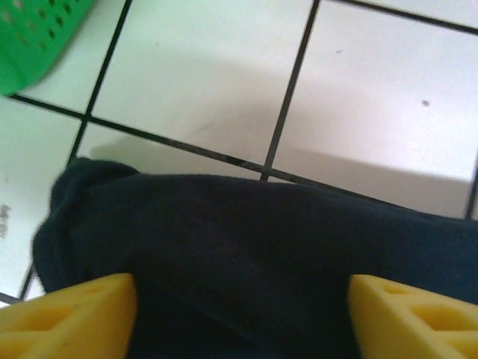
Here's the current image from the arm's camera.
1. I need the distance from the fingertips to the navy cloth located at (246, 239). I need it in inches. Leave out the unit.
0.7
